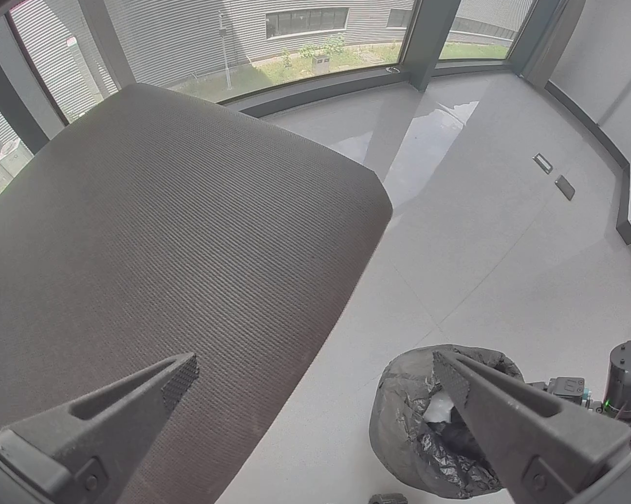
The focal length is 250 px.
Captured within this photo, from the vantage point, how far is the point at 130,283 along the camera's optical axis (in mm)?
133

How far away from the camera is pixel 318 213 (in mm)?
168

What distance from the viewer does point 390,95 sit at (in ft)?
3.28

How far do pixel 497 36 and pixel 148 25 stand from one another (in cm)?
216.6

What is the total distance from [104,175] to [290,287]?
183mm

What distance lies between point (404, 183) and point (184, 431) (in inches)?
32.43

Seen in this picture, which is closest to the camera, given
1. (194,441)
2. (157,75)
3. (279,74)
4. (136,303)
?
(194,441)

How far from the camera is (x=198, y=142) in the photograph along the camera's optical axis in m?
0.19

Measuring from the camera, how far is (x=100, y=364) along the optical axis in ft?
0.36

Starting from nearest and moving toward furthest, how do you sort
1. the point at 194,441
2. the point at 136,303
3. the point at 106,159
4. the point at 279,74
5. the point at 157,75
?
the point at 194,441 < the point at 136,303 < the point at 106,159 < the point at 157,75 < the point at 279,74

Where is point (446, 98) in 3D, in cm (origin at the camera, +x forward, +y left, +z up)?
(107.0, -68.0, 77.1)

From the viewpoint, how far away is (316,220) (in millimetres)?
165

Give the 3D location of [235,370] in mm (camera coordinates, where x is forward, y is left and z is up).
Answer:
(123, 42, -63)

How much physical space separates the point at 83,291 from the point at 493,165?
1.24 metres

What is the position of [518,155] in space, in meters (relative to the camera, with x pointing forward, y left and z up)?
(0.961, -0.979, 0.443)

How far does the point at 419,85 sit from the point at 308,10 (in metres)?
0.68

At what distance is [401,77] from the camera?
3.403 feet

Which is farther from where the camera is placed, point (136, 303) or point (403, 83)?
point (403, 83)

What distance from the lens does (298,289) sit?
14.6 cm

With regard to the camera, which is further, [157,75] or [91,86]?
[157,75]

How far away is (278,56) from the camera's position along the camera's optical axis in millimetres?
739

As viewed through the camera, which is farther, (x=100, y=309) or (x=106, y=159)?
(x=106, y=159)

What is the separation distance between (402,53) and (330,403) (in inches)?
57.39
